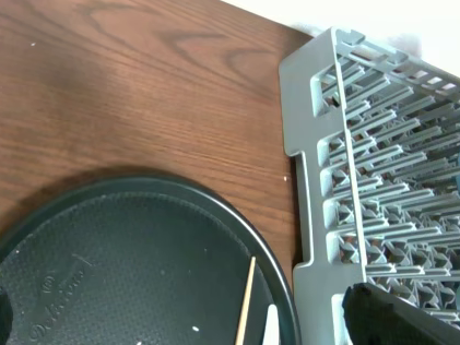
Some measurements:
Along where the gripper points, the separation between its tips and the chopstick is 258 millimeters.
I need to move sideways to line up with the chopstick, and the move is 85 millimeters right.
